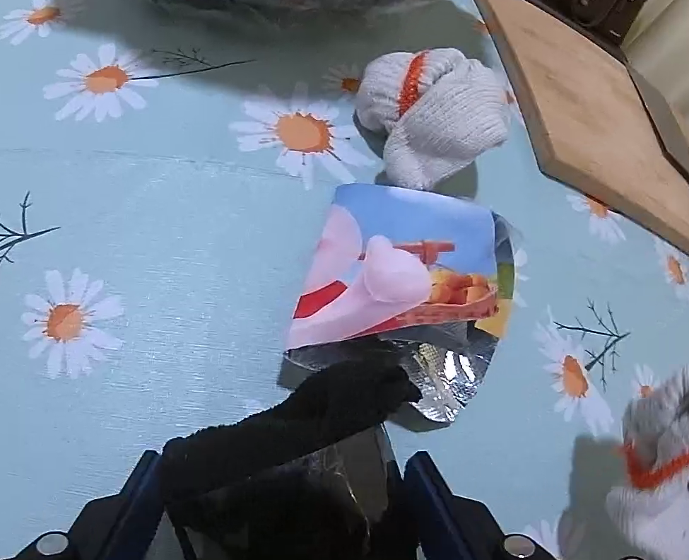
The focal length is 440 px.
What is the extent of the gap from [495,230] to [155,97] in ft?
0.534

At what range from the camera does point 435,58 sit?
180 mm

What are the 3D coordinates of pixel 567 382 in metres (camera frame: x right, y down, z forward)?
(0.113, 0.046, 0.193)

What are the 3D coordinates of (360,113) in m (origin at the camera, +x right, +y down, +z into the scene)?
(0.010, -0.082, 0.204)

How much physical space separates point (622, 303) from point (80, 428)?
0.952ft

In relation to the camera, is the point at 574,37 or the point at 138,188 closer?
the point at 138,188

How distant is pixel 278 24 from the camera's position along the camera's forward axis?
0.208 meters

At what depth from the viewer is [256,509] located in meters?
0.089

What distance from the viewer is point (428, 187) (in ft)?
0.583

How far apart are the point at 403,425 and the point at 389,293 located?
0.051m

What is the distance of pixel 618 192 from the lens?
0.837ft

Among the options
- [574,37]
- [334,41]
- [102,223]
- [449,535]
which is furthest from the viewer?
[574,37]

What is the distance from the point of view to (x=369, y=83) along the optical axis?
0.631 ft

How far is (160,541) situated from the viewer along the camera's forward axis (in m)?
0.114

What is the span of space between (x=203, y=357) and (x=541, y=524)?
6.44 inches

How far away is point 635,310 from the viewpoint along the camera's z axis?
237mm

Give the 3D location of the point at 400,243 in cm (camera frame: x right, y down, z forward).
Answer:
(2.1, -1.4, 16.2)

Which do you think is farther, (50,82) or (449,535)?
(50,82)

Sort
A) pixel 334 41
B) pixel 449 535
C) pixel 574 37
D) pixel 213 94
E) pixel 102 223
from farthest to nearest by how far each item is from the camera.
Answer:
pixel 574 37 > pixel 334 41 > pixel 213 94 > pixel 102 223 > pixel 449 535

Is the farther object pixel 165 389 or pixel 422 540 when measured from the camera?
pixel 165 389

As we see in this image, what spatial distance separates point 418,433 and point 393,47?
0.231 meters

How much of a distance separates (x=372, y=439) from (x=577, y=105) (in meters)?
0.308

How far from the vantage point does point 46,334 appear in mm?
128
